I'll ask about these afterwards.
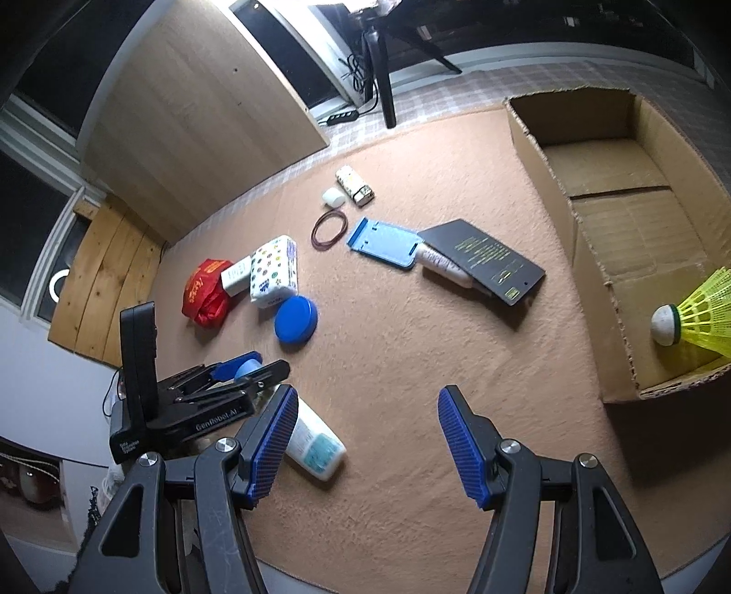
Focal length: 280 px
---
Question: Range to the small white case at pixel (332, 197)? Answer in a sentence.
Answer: Its depth is about 12.4 inches.

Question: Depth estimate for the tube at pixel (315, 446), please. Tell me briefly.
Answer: About 7.6 inches from the camera.

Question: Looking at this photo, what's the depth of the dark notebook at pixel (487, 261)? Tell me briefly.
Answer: Looks like 7.8 inches.

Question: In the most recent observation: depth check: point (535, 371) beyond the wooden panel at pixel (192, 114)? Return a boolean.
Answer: false

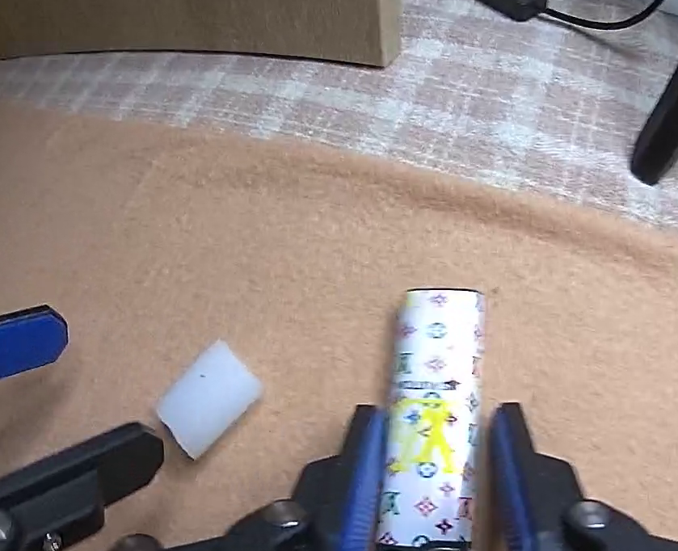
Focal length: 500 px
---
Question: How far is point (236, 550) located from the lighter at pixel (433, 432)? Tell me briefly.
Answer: Roughly 2.3 inches in a straight line.

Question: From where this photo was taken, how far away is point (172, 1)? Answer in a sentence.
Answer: I'd estimate 8.6 inches.

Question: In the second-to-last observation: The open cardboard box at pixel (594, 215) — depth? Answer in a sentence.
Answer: I'd say 6.5 inches.

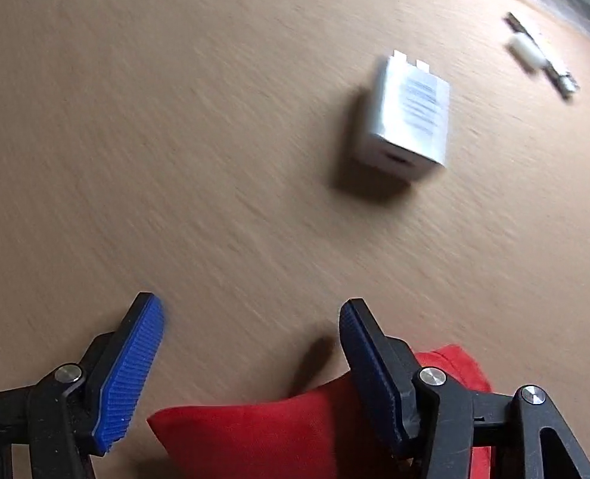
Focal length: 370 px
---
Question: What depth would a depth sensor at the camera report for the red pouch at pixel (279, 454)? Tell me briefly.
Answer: Maybe 3.5 inches.

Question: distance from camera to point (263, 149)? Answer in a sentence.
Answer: That's 5.6 inches.

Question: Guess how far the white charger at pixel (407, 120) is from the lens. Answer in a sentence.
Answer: The depth is 5.4 inches.

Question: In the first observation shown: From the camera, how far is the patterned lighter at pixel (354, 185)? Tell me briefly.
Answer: Approximately 12.0 inches.

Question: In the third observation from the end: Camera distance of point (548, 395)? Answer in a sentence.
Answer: Point (548, 395) sits about 6.2 inches away.

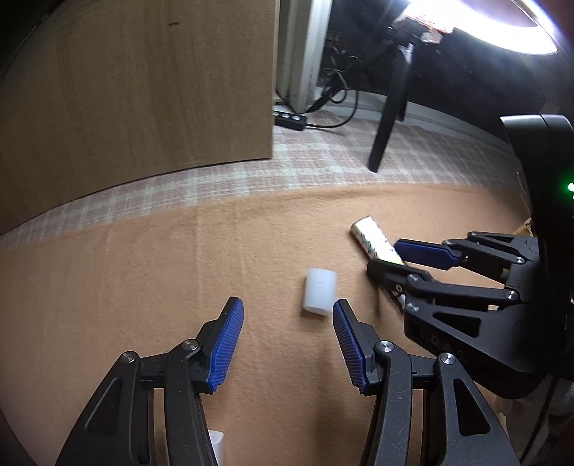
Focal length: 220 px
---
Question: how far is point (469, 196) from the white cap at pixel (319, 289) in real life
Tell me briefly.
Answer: Estimated: 10.7 inches.

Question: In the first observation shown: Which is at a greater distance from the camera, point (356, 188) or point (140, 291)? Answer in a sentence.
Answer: Point (140, 291) is the farther one.

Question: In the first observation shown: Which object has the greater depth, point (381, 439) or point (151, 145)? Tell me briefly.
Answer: Looks like point (151, 145).

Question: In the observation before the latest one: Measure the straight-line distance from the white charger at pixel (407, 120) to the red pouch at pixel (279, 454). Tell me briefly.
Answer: Looks like 5.0 inches.

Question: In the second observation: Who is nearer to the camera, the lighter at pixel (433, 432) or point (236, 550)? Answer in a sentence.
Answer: I'd say point (236, 550).

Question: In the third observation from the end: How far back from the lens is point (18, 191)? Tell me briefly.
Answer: 9.0 inches.

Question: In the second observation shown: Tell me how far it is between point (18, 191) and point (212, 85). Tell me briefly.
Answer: Around 4.8 inches.

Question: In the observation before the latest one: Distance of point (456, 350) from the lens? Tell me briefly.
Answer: Maybe 5.0 inches.

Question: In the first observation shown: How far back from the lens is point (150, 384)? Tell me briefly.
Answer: Roughly 5.7 inches.

